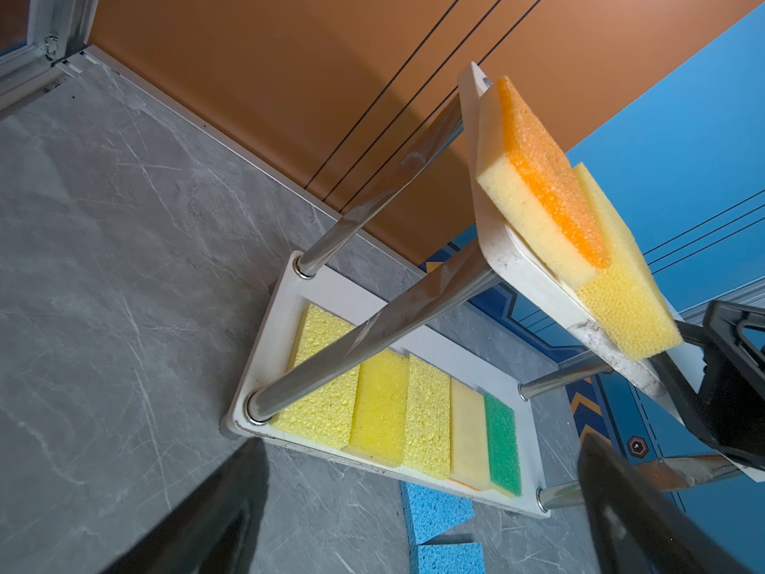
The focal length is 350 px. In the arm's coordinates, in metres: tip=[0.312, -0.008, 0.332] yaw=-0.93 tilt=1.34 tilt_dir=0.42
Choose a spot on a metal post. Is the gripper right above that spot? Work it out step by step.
Metal post: pixel (463, 275)
Spot straight below the gripper: (114, 573)
Gap right in the picture ≈ 0.035 m
Gap up in the picture ≈ 0.087 m
Picture right, in the arm's axes = (cos(yaw), sin(yaw)) = (cos(-0.93), sin(-0.93)) = (0.598, -0.802)
Picture up, in the arm's axes = (-sin(yaw), cos(yaw)) = (0.802, 0.598)
Move = gap right * picture right + gap up * picture up = 0.035 * (0.598, -0.802) + 0.087 * (0.802, 0.598) = (0.091, 0.024) m
Goal = tip + move = (0.312, -0.008) + (0.091, 0.024) = (0.403, 0.016) m
Length of the move = sqrt(0.091^2 + 0.024^2) = 0.094 m
Lined up (within 0.02 m)? 0.094 >= 0.02, so no
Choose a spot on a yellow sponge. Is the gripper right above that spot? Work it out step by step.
Yellow sponge: pixel (428, 397)
Spot straight below the gripper: (114, 573)
Gap right in the picture ≈ 0.238 m
Gap up in the picture ≈ 0.169 m
Picture right, in the arm's axes = (cos(yaw), sin(yaw)) = (cos(-0.93), sin(-0.93)) = (0.598, -0.802)
Picture up, in the arm's axes = (-sin(yaw), cos(yaw)) = (0.802, 0.598)
Move = gap right * picture right + gap up * picture up = 0.238 * (0.598, -0.802) + 0.169 * (0.802, 0.598) = (0.278, -0.090) m
Goal = tip + move = (0.312, -0.008) + (0.278, -0.090) = (0.590, -0.098) m
Length of the move = sqrt(0.278^2 + (-0.090)^2) = 0.292 m
Lined up (within 0.02 m)? 0.292 >= 0.02, so no
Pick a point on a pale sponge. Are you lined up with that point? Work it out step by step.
Pale sponge: pixel (623, 299)
Spot straight below the gripper: (114, 573)
Gap right in the picture ≈ 0.103 m
Gap up in the picture ≈ 0.081 m
Picture right, in the arm's axes = (cos(yaw), sin(yaw)) = (cos(-0.93), sin(-0.93)) = (0.598, -0.802)
Picture up, in the arm's axes = (-sin(yaw), cos(yaw)) = (0.802, 0.598)
Move = gap right * picture right + gap up * picture up = 0.103 * (0.598, -0.802) + 0.081 * (0.802, 0.598) = (0.127, -0.034) m
Goal = tip + move = (0.312, -0.008) + (0.127, -0.034) = (0.439, -0.042) m
Length of the move = sqrt(0.127^2 + (-0.034)^2) = 0.131 m
Lined up (within 0.02 m)? 0.131 >= 0.02, so no
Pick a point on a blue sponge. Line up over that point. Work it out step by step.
Blue sponge: pixel (435, 510)
Spot straight below the gripper: (114, 573)
Gap right in the picture ≈ 0.317 m
Gap up in the picture ≈ 0.075 m
Picture right, in the arm's axes = (cos(yaw), sin(yaw)) = (cos(-0.93), sin(-0.93)) = (0.598, -0.802)
Picture up, in the arm's axes = (-sin(yaw), cos(yaw)) = (0.802, 0.598)
Move = gap right * picture right + gap up * picture up = 0.317 * (0.598, -0.802) + 0.075 * (0.802, 0.598) = (0.250, -0.209) m
Goal = tip + move = (0.312, -0.008) + (0.250, -0.209) = (0.562, -0.217) m
Length of the move = sqrt(0.250^2 + (-0.209)^2) = 0.326 m
Already lined up (within 0.02 m)? 0.326 >= 0.02, so no
